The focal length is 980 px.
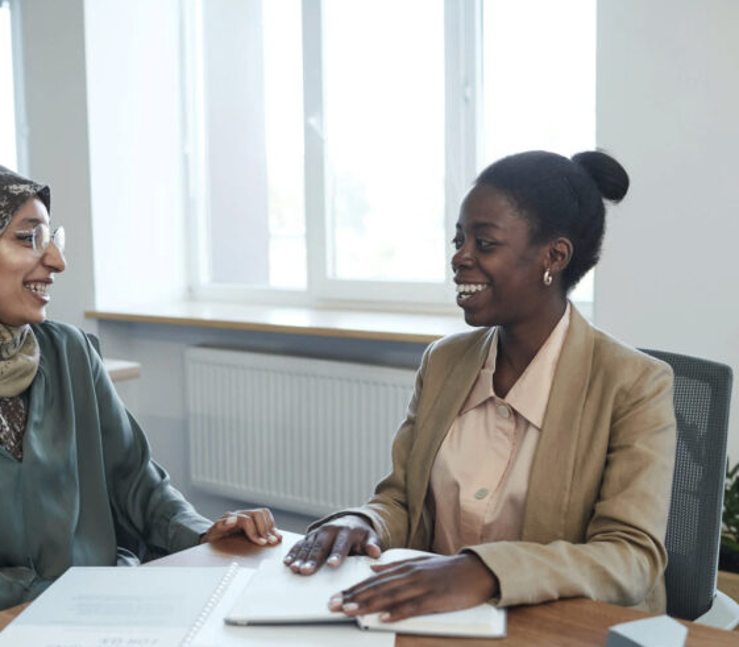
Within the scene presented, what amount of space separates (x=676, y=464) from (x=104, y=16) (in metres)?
3.20

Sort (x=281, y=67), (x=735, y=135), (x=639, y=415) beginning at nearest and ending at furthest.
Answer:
(x=639, y=415), (x=735, y=135), (x=281, y=67)

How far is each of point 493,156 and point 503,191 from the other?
1.72m

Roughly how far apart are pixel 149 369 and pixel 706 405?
2.92 metres

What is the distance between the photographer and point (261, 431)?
3610 millimetres

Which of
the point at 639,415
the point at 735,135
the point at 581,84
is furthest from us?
the point at 581,84

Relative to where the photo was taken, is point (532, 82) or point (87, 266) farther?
point (87, 266)

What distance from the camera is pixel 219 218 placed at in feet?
13.7

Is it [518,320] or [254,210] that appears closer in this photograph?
[518,320]

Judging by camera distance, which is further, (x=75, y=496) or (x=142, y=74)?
(x=142, y=74)

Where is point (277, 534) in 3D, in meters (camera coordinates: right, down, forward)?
(-0.13, 0.31, 1.41)

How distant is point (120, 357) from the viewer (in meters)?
4.09

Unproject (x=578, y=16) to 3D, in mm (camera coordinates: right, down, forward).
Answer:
(647, -948, 3042)

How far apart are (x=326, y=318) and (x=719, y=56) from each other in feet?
5.16

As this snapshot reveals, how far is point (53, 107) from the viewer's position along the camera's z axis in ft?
13.2

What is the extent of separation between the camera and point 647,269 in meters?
2.67

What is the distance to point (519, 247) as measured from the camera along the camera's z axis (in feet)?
5.24

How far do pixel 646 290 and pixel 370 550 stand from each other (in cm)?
162

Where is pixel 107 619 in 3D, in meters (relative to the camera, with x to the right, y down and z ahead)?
(-0.29, 0.33, 1.08)

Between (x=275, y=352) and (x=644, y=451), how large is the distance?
232 centimetres

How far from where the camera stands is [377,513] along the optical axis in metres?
1.53

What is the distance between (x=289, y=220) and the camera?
3.87 meters

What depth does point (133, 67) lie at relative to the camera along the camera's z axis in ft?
13.3
